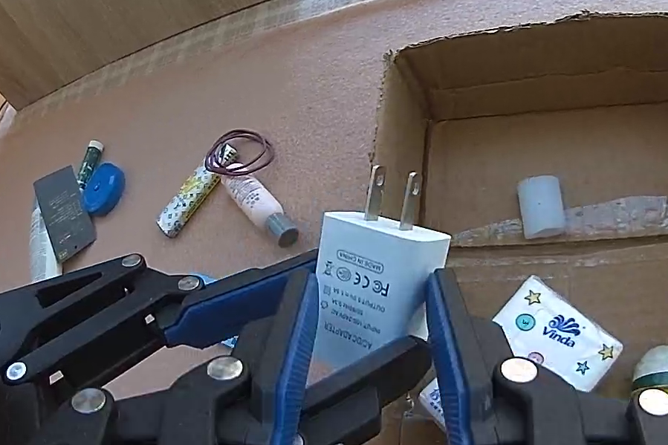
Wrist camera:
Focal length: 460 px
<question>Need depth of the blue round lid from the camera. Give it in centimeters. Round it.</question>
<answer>Depth: 36 cm.</answer>
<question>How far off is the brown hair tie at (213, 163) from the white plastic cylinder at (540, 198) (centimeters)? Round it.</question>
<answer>Around 23 cm.</answer>
